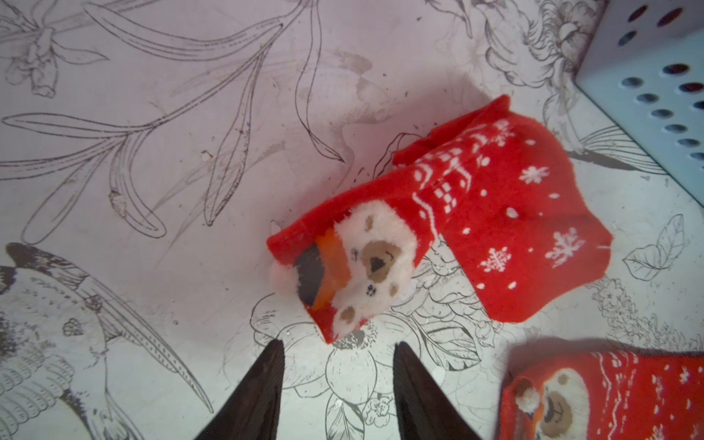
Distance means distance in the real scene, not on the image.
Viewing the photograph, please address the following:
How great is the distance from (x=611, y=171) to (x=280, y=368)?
0.781 ft

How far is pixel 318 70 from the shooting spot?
0.121 metres

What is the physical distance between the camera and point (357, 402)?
0.138 metres

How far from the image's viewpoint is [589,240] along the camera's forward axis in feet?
0.461

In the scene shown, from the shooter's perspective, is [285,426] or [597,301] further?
[597,301]

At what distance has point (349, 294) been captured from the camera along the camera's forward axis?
113mm

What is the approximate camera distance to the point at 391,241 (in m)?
0.111

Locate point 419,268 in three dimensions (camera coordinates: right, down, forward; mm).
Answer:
(46, 29, 143)

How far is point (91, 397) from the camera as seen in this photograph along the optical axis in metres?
0.110

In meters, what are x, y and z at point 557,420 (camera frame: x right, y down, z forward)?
(0.142, 0.125, 0.160)

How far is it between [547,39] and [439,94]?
8.2cm

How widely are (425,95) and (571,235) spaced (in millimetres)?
112

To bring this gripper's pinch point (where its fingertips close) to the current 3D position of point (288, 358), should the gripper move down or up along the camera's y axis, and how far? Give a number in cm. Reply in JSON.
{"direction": "down", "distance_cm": 1.9}

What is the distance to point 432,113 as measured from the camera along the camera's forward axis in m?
0.137

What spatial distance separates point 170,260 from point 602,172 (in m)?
0.267

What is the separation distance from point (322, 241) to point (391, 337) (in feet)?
0.267

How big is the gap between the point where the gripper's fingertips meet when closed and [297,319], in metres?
0.039

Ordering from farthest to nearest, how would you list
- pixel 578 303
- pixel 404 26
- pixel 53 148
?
pixel 578 303 > pixel 404 26 > pixel 53 148

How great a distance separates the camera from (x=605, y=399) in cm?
16.3

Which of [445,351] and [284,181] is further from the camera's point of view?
[445,351]

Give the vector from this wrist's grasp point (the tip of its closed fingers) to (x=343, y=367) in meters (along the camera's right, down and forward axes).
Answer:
(0.002, 0.027, 0.040)

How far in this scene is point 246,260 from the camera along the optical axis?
12.0 cm

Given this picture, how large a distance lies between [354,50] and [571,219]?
15.1 centimetres

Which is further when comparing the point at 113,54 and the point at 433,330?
the point at 433,330

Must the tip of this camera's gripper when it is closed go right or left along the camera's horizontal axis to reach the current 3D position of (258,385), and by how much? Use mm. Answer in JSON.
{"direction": "left", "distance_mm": 24}

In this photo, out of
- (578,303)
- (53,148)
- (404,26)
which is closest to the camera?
(53,148)

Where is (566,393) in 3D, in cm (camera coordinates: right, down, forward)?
(14.7, 10.8, 15.9)
